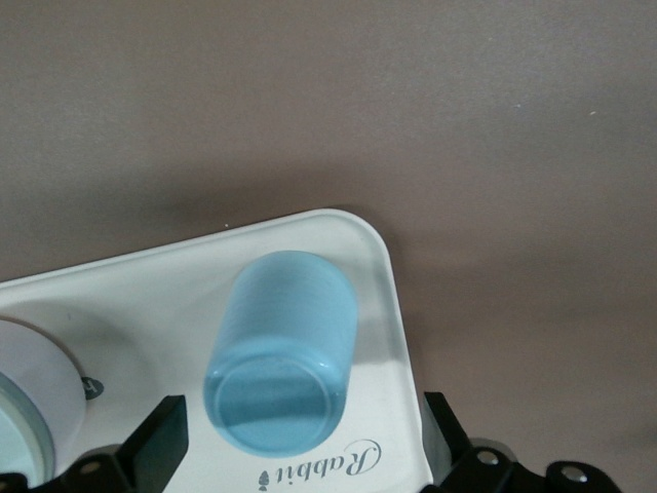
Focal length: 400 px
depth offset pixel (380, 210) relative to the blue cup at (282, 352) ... 7.5 centimeters
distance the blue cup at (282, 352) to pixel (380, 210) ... 10.5 centimeters
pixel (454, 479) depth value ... 9.5 centimeters
